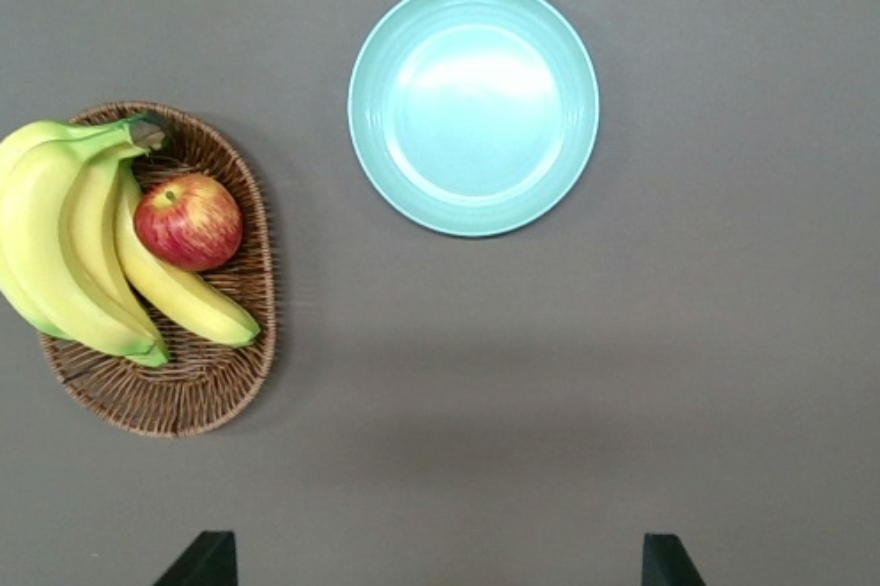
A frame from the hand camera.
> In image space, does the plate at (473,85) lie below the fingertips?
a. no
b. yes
a
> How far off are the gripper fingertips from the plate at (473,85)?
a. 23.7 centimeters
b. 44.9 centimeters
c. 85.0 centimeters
b
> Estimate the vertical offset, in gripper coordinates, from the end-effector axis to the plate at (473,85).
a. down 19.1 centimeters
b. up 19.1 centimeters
b
